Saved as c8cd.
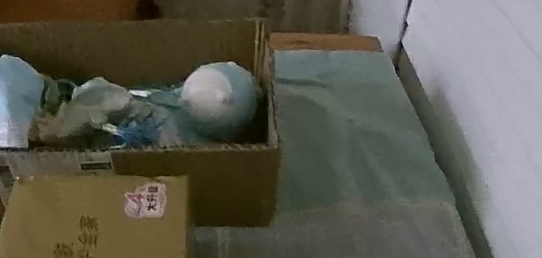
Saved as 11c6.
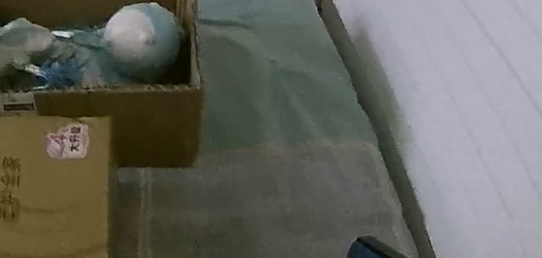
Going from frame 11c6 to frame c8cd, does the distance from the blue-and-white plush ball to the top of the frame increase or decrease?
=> Increase.
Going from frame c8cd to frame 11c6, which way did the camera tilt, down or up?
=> Down.
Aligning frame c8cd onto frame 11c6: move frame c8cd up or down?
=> Up.
